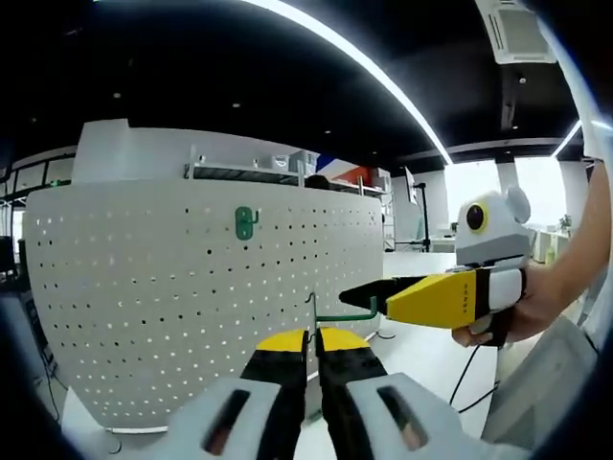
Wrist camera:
The distance between the lens and the green clip at <245, 222> is 265 mm.
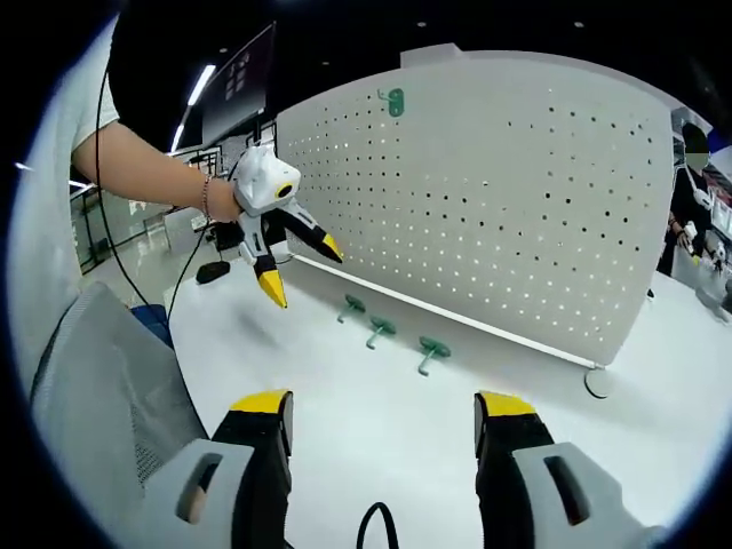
The distance between the lens and the pegboard at <515, 195> is 236 mm.
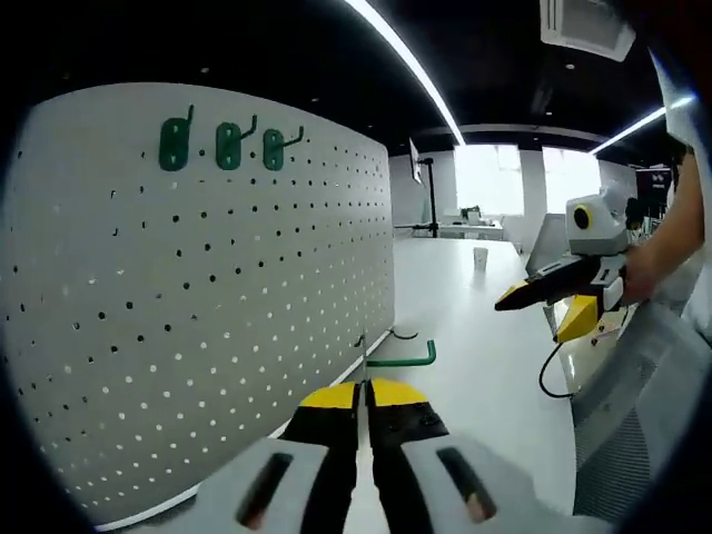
The distance between the lens and the point at <498, 409> is 233 mm.
